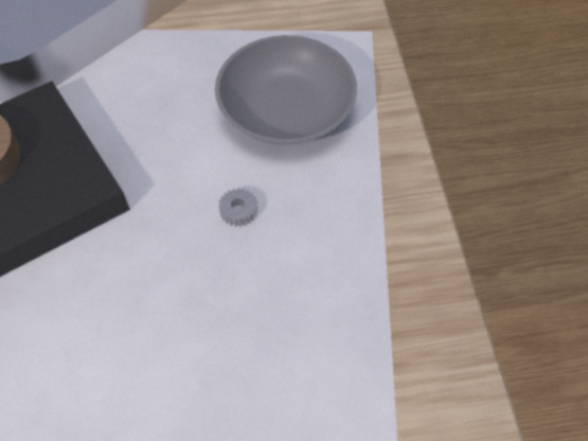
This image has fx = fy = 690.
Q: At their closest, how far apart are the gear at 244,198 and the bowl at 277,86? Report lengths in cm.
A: 3.2 cm.
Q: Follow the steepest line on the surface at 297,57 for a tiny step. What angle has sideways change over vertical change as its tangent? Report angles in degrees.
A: 45°.
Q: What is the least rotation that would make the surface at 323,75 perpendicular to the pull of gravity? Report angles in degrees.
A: 38°.
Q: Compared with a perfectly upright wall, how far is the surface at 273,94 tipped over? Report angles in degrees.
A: 90°.
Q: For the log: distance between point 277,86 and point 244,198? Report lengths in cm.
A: 9.5 cm.
